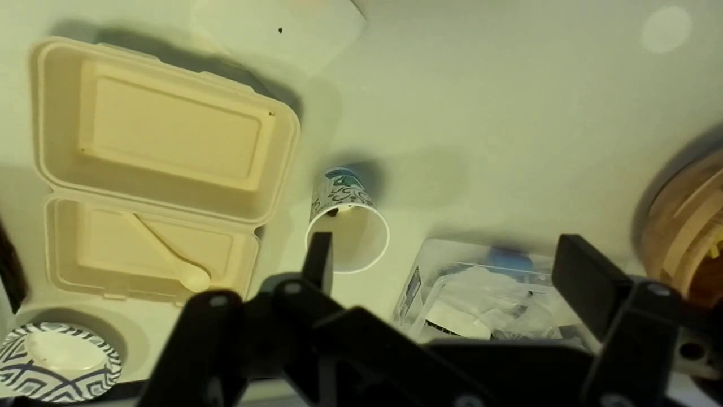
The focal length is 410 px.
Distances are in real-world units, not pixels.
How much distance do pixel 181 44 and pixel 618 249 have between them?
667 mm

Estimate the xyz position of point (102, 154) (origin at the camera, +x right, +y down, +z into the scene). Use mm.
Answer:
(-285, -55, 453)

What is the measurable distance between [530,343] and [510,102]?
446mm

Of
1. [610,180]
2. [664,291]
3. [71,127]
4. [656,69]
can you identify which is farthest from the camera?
[610,180]

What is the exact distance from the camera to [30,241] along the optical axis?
49.5 centimetres

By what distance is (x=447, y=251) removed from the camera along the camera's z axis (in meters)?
0.59

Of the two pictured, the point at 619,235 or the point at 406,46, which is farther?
the point at 619,235

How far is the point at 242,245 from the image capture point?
0.53 metres

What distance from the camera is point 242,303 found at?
0.11 meters

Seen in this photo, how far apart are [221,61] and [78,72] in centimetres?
13.5

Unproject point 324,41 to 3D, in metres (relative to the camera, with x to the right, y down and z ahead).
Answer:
(-0.040, -0.168, 0.428)

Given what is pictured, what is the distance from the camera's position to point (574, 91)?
0.50 metres

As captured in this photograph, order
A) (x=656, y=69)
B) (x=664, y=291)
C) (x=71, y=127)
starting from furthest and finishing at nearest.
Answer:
1. (x=656, y=69)
2. (x=71, y=127)
3. (x=664, y=291)

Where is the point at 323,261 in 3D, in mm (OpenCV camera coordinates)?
(-13, 18, 132)

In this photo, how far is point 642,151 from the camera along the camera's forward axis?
556 millimetres

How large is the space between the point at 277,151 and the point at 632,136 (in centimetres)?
45.6

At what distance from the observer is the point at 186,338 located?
9.3 cm

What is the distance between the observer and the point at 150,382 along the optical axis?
3.19 inches

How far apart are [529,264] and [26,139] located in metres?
0.64

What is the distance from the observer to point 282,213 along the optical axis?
0.53m

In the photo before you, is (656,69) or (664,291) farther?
(656,69)

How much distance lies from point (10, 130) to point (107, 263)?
18.2 cm

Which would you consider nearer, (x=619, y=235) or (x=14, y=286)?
(x=14, y=286)
